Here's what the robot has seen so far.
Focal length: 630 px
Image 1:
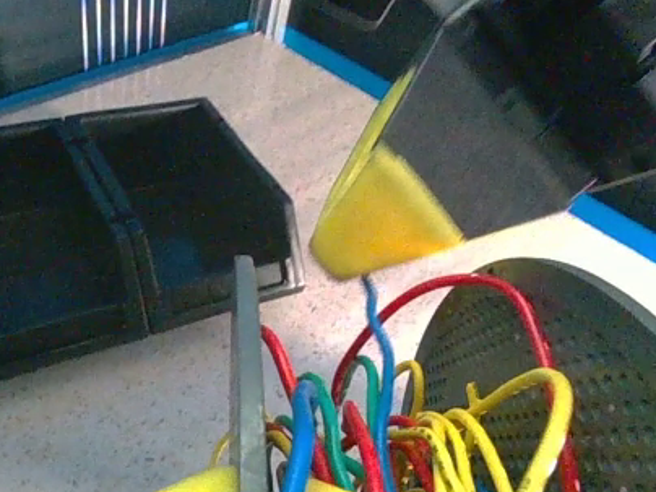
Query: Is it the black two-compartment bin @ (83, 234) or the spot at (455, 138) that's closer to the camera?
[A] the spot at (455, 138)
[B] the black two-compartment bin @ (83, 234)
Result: A
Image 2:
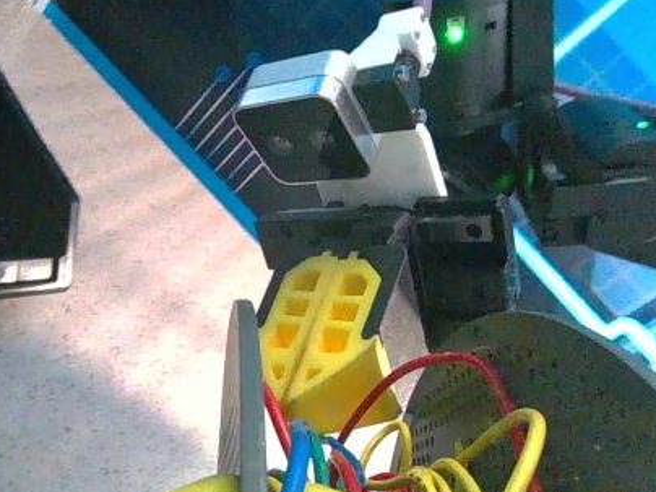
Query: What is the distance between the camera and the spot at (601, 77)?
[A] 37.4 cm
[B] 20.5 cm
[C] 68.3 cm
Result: C
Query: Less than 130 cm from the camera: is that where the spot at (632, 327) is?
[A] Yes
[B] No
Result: A
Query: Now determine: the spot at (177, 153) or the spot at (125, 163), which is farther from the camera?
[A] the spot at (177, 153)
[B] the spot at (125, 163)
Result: A
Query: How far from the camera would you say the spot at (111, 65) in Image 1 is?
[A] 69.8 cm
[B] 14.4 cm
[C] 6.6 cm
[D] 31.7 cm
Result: A
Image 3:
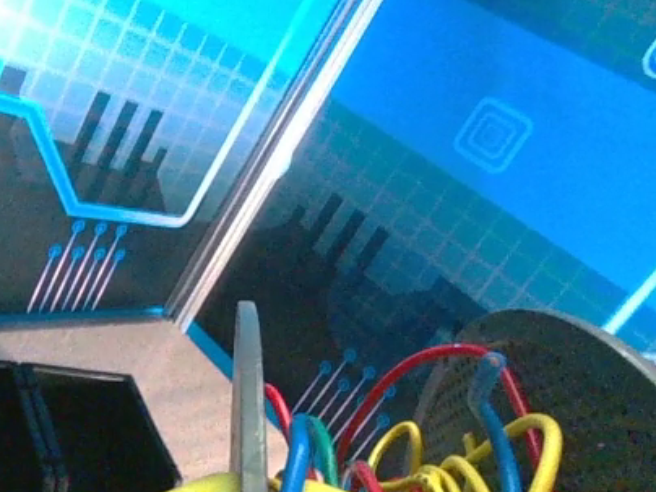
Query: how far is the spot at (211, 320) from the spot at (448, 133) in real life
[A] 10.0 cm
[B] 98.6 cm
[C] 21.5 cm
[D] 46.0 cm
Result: D
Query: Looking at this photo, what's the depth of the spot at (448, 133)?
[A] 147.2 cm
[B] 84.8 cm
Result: B
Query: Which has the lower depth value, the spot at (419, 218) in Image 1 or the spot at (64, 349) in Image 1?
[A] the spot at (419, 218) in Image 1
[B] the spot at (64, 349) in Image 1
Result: A
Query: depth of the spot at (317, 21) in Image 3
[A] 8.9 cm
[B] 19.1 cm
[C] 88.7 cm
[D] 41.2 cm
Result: C
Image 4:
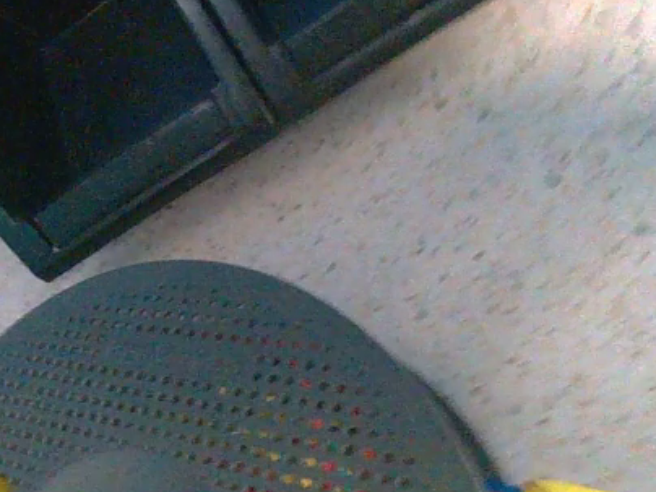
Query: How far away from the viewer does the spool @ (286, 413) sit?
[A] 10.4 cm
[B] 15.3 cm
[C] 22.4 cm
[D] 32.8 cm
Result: B
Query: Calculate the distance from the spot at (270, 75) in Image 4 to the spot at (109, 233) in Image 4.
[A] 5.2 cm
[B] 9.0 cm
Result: B
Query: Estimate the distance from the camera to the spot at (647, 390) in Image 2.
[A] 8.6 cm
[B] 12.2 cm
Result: B
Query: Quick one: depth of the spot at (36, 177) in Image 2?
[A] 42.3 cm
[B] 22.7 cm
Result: A
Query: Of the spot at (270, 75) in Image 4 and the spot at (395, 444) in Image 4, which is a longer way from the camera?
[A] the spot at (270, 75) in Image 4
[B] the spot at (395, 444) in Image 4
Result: A
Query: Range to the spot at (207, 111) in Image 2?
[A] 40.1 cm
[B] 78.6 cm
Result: B
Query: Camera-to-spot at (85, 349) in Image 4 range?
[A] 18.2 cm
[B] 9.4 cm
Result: A
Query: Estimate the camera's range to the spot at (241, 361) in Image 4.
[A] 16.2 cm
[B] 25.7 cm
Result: A
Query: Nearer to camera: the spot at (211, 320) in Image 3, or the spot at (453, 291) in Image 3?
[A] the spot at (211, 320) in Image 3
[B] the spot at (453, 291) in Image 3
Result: B
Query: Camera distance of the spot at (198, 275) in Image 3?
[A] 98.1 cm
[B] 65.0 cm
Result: A
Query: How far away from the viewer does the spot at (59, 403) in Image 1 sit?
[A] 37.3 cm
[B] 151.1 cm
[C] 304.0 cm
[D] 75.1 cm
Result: A
